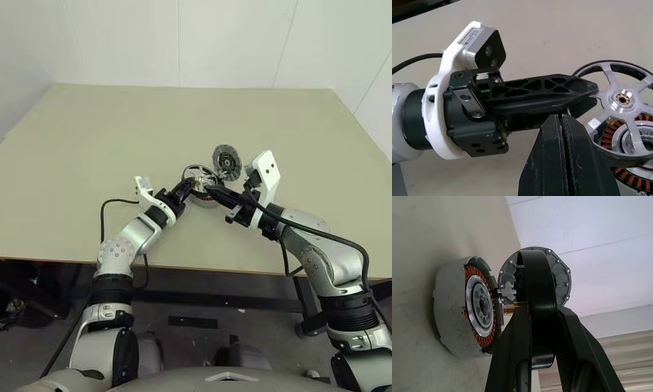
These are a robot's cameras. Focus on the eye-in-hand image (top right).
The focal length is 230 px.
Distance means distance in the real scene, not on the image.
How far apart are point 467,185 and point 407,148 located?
73 mm

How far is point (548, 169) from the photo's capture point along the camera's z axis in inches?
2.64

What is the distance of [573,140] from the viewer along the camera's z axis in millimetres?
77

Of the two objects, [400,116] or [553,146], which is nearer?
[553,146]

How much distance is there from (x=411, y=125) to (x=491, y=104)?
62 mm

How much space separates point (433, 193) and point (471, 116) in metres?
0.114

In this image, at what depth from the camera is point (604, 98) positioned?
15.7 centimetres

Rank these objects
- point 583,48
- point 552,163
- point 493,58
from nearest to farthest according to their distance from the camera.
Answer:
point 552,163 → point 493,58 → point 583,48

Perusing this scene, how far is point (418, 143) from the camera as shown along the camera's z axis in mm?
172

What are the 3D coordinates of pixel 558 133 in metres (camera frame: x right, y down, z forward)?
(0.013, 0.012, 0.082)

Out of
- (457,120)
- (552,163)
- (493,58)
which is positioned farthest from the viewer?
(493,58)

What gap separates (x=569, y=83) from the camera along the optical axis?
0.154m

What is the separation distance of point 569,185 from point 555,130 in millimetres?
23

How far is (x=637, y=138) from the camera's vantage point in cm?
14.9

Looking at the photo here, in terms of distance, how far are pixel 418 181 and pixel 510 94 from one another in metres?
0.151

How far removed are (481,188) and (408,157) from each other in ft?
0.236

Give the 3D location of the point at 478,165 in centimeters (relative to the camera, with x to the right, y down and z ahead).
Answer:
(-4.3, 6.6, 23.3)

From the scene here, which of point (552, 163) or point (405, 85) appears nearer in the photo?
point (552, 163)

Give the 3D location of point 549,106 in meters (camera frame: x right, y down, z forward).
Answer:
(0.017, 0.005, 0.149)

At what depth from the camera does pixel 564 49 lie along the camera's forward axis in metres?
0.365

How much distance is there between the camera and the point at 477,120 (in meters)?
0.151

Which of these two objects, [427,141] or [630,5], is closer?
[427,141]

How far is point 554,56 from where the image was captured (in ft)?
1.158
